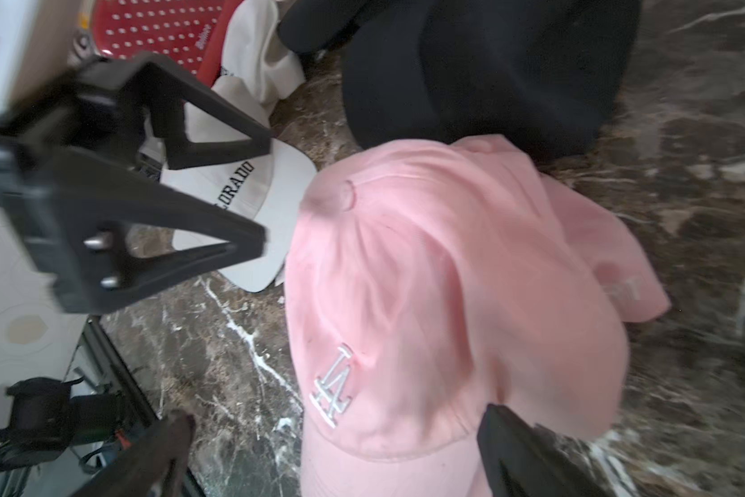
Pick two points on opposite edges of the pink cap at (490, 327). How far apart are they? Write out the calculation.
True span: about 19.5 cm
Endpoints: (290, 339), (647, 319)
Apparent span = sqrt((647 - 290)^2 + (339 - 319)^2) = 358 px
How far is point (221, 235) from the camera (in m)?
0.13
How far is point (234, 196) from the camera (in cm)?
35.2
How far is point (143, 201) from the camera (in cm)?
11.2
